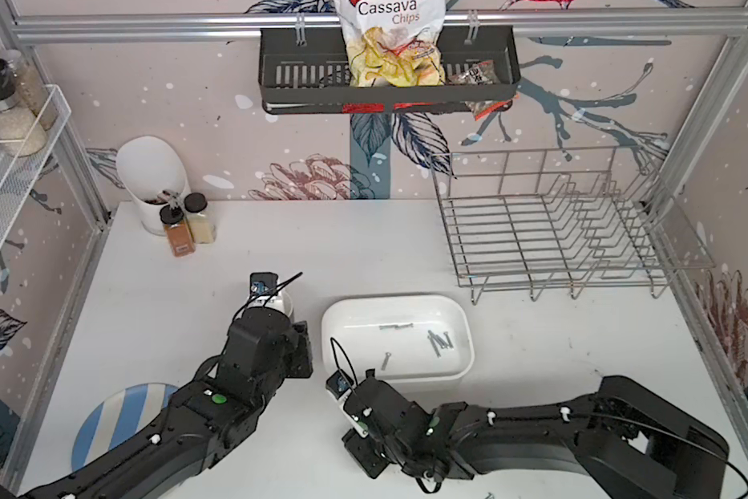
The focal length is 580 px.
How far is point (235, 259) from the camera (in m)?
1.159
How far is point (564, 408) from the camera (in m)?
0.537
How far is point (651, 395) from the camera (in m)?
0.520
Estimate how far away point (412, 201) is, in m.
1.256
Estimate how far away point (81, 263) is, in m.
1.217
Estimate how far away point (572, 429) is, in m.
0.525
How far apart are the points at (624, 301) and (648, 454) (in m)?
0.628
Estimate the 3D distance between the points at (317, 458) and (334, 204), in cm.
55.9
